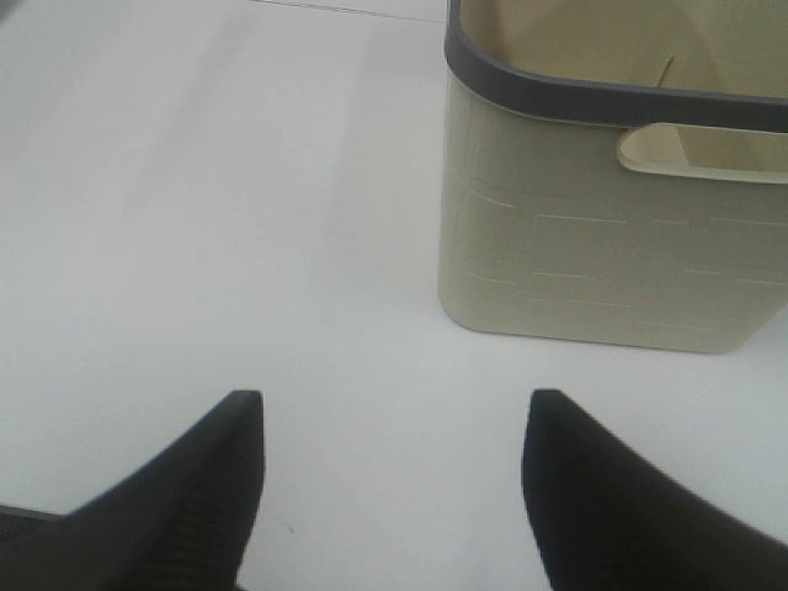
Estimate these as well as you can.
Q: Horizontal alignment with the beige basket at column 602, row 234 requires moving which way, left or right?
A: For alignment with the beige basket at column 602, row 234, the direction of travel is right.
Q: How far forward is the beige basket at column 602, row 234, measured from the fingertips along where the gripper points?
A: The forward distance from the fingertips along the tool axis to the beige basket at column 602, row 234 is 0.201m.
